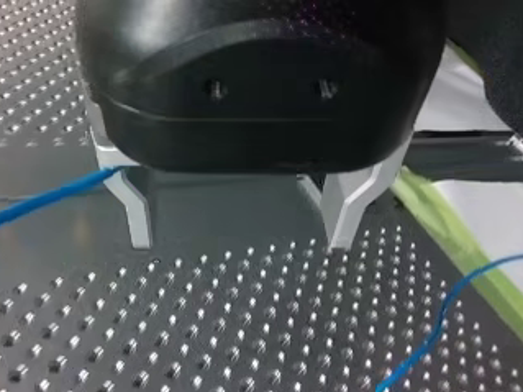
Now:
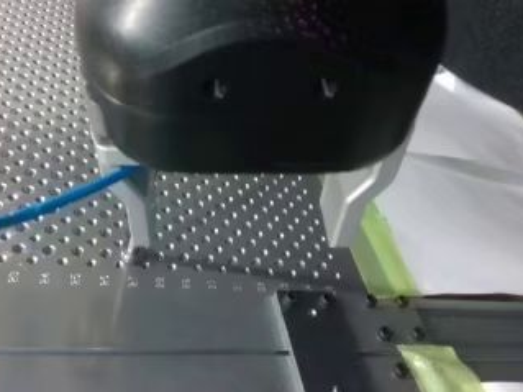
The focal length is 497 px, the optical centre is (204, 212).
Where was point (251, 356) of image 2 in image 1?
[279, 182]
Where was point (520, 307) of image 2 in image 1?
[437, 140]
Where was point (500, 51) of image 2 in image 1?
out of view
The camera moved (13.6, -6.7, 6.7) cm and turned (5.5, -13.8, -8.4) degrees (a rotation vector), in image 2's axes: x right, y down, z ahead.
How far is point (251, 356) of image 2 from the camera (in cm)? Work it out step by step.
Match in image 1: (279, 182)
Lens distortion: small
Without the rotation = (279, 182) rotated by (-5.5, 13.8, 8.4) degrees = (409, 251)
Disparity in x = 409 - 251 = 158 px
Pixels from centre = 409 - 204 = 205 px
Depth = (focal length * move right - pixels from centre * move ahead) / disparity = (497 * 13.6 - 205 * 6.7) / 158 = (6759.2 - 1373.5) / 158 = 5385.7 / 158 = 34.1 cm
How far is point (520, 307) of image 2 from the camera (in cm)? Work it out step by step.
Match in image 1: (437, 140)
Lens distortion: small
Without the rotation = (437, 140) rotated by (-5.5, 13.8, 8.4) degrees = (609, 230)
Disparity in x = 609 - 520 = 89 px
Pixels from centre = 609 - 204 = 405 px
Depth = (focal length * move right - pixels from centre * move ahead) / disparity = (497 * 13.6 - 405 * 6.7) / 89 = (6759.2 - 2713.5) / 89 = 4045.7 / 89 = 45.5 cm
